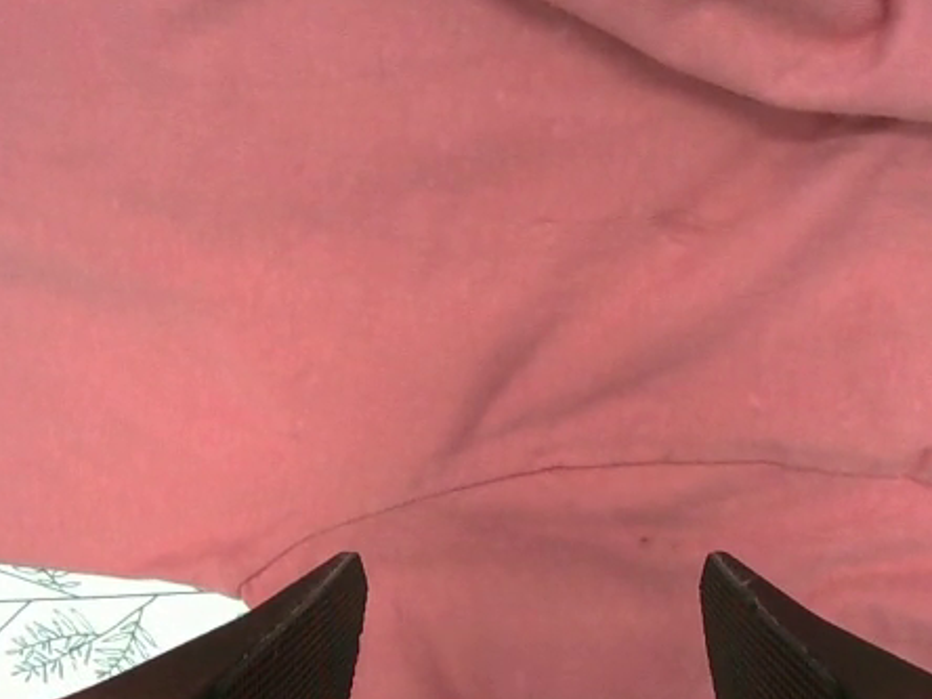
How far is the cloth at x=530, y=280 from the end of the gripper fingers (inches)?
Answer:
3.3
